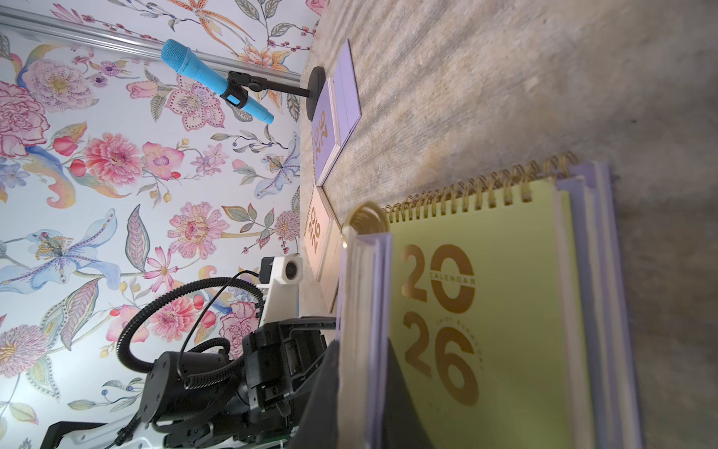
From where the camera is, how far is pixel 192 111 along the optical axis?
2.451ft

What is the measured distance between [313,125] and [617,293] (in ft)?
1.810

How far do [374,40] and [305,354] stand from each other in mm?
360

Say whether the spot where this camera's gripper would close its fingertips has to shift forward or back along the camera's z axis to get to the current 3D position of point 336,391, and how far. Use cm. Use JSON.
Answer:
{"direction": "back", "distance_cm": 2.4}

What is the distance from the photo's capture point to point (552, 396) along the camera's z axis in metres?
0.095

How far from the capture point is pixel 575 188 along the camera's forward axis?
0.337ft

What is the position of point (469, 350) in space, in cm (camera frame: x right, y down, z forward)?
(6.3, 6.6, 13.2)

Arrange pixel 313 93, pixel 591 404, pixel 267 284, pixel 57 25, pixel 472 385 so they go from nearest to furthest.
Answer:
pixel 591 404, pixel 472 385, pixel 267 284, pixel 313 93, pixel 57 25

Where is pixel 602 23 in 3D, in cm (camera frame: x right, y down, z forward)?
(11.8, -8.4, 11.7)

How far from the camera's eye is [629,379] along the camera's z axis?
4.08 inches

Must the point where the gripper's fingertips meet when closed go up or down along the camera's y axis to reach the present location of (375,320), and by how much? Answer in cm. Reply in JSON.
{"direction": "up", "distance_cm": 2.4}

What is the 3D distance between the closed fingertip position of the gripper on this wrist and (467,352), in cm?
7.5

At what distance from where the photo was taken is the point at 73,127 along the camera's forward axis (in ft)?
2.095

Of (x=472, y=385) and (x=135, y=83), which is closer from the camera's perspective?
(x=472, y=385)

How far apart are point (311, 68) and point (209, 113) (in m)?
0.347

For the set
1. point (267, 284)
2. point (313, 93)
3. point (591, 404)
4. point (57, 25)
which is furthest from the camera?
point (57, 25)

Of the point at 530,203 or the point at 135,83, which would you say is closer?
the point at 530,203

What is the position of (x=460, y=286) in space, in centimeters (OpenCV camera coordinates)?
(6.1, 3.6, 13.9)

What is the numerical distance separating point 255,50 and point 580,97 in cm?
83.0

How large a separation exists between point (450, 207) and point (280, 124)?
805 mm

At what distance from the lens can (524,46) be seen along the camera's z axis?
0.494 feet

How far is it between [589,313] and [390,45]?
0.979ft

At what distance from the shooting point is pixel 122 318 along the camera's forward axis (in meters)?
0.643

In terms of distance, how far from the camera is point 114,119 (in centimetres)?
67.2

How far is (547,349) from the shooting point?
0.320 feet

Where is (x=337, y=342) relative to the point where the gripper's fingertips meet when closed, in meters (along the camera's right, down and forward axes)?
(-0.005, -0.010, -0.008)
